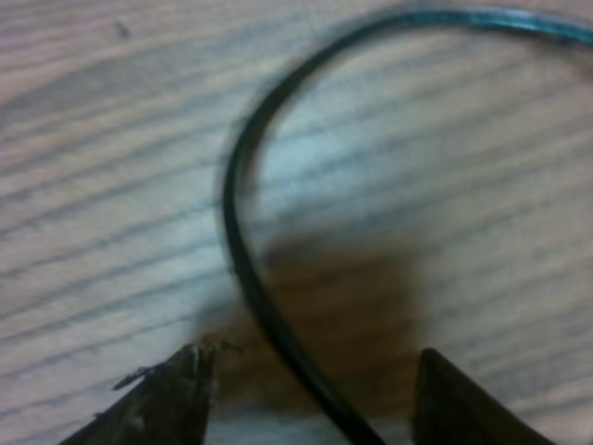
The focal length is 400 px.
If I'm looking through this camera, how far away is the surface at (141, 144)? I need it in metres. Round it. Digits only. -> 0.11
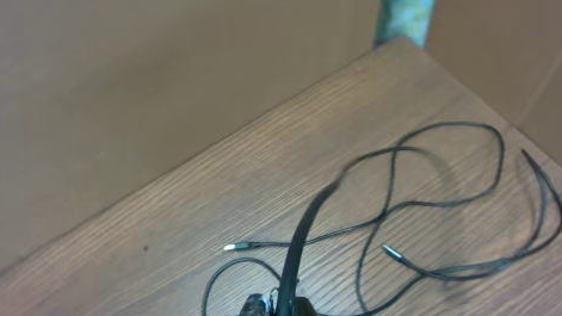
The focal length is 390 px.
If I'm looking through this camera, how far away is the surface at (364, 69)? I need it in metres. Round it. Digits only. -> 0.68
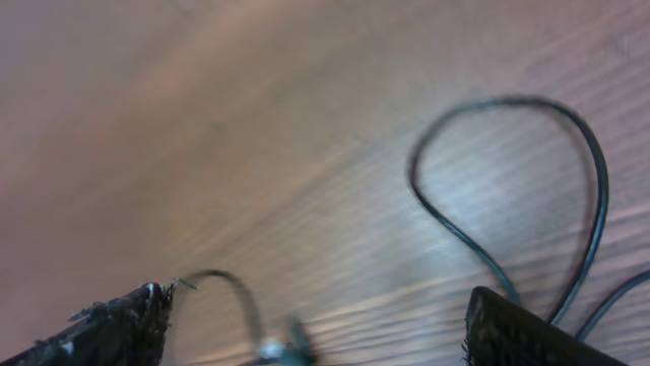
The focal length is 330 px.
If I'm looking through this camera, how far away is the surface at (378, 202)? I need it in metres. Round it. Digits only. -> 0.27
